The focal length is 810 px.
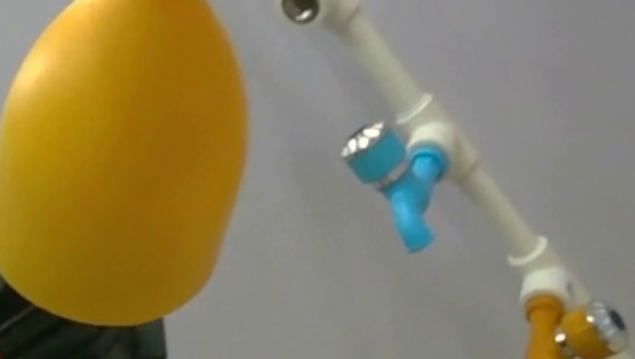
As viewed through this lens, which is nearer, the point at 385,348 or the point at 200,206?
the point at 200,206

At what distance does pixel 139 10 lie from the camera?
0.202 metres

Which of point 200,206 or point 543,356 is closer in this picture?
point 200,206

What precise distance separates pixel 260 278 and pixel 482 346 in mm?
219

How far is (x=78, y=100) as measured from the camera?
207mm

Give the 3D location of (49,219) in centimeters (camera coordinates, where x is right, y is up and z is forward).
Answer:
(-7.9, -1.1, 22.7)

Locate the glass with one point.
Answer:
(124, 160)

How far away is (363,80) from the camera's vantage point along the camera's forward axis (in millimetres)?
719

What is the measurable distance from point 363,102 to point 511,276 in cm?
21.3

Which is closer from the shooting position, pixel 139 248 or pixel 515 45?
pixel 139 248

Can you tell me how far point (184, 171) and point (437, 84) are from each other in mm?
535

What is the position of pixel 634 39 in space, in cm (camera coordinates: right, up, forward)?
(26.6, 11.7, 75.0)

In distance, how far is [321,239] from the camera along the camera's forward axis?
0.737 meters

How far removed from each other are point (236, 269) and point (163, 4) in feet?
1.777

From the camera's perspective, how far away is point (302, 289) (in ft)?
2.431

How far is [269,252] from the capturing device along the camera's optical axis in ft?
2.397

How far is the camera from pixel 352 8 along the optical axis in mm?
600

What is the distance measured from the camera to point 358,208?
29.02 inches
